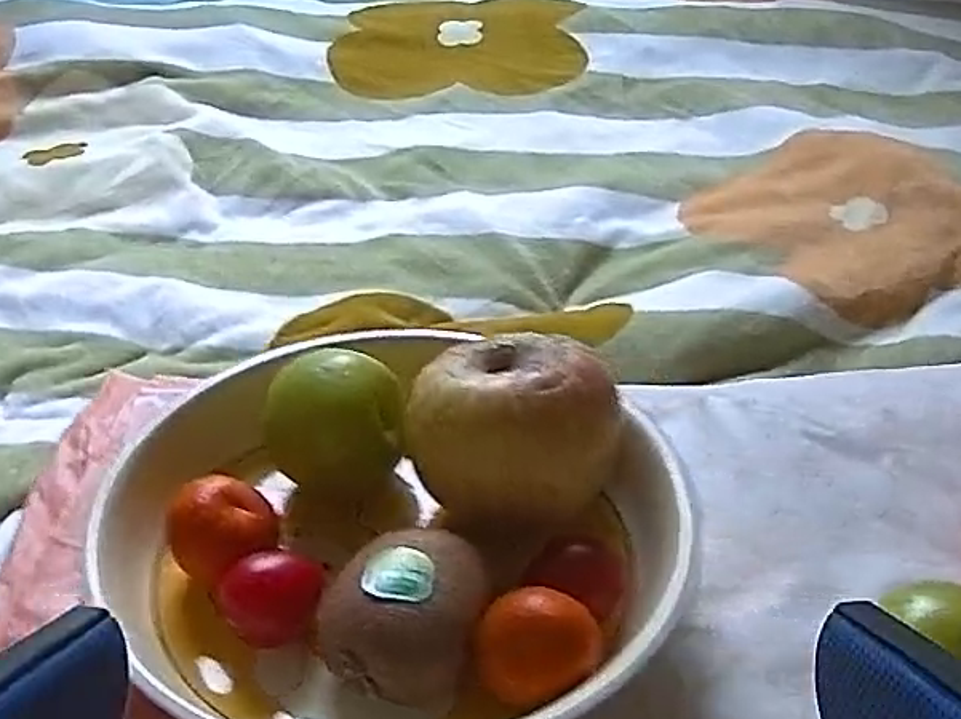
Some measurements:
### When handing tools across in bottom-to-top image order, which of the kiwi or the brownish apple passes over first?
A: the brownish apple B: the kiwi
B: the kiwi

### Sliding a ruler held flat across the picture from its top edge downward, which of the kiwi or the brownish apple does the ruler reach first?
A: the brownish apple B: the kiwi
A: the brownish apple

